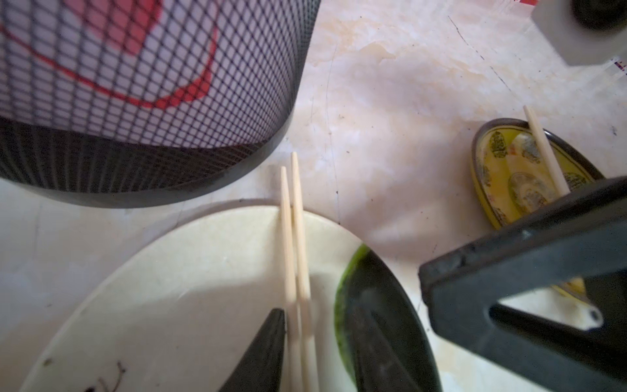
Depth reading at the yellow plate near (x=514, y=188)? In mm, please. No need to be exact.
185 millimetres
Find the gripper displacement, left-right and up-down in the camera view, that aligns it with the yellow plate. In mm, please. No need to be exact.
Right: 166 millimetres / up: 8 millimetres
